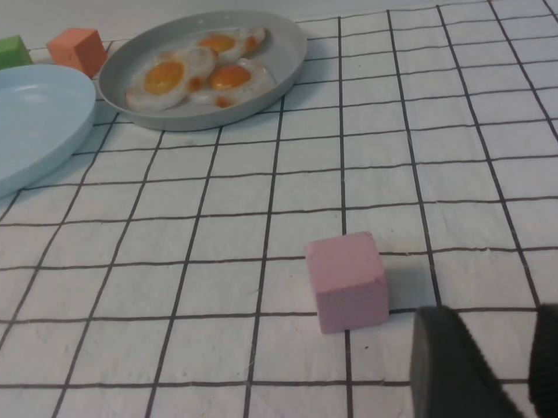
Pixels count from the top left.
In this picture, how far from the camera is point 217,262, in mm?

318 millimeters

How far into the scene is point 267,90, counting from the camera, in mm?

446 millimeters

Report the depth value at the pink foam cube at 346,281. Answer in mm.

245 millimeters

